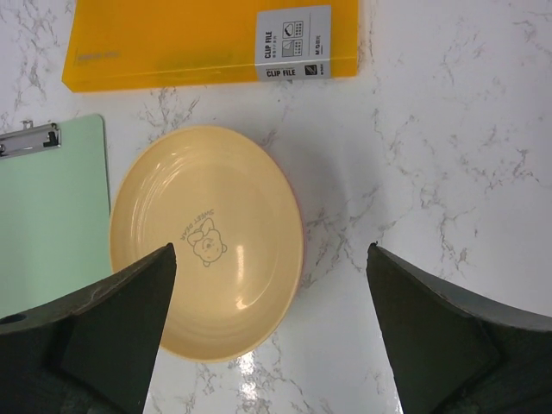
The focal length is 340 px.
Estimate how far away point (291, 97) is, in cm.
32.8
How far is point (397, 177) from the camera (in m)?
0.301
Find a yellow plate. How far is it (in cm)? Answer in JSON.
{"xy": [203, 190], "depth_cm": 33.4}
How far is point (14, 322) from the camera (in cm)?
7.2
